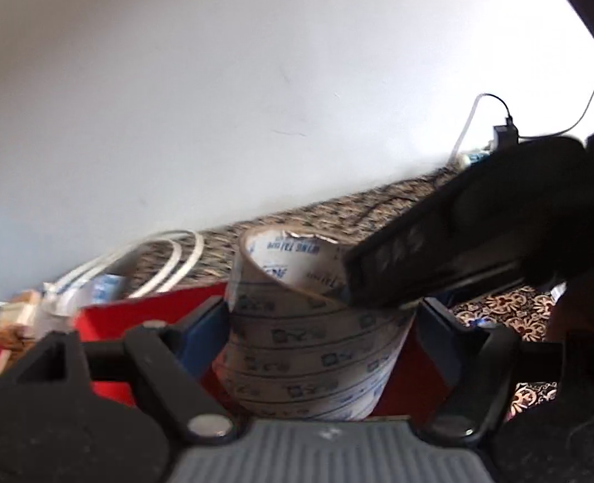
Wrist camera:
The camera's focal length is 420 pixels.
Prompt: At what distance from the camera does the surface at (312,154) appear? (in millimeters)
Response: roughly 704 mm

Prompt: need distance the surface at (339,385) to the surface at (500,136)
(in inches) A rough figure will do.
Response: roughly 22 in

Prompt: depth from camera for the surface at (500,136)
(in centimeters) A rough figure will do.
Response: roughly 57 cm

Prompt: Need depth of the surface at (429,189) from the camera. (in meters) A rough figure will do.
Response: roughly 0.67 m

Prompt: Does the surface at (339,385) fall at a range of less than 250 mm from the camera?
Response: yep

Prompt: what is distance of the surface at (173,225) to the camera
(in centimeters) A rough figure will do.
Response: roughly 73 cm

